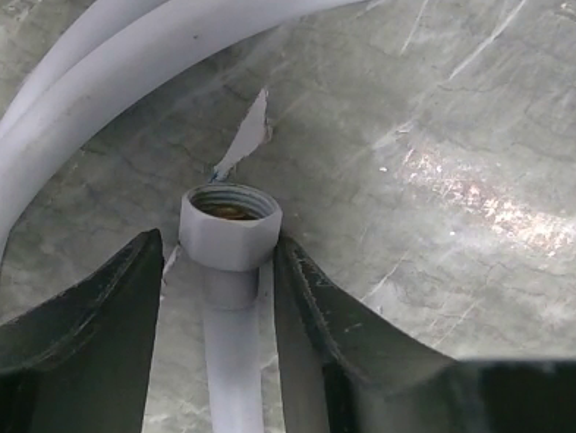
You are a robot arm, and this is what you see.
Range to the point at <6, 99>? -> approx. 14.4 cm
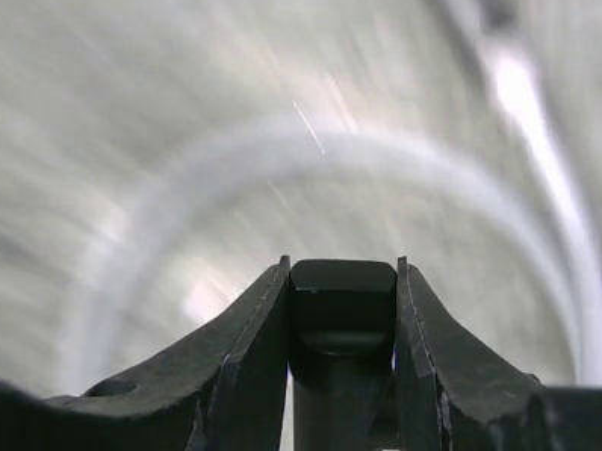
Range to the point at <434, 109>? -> approx. 32.3 cm
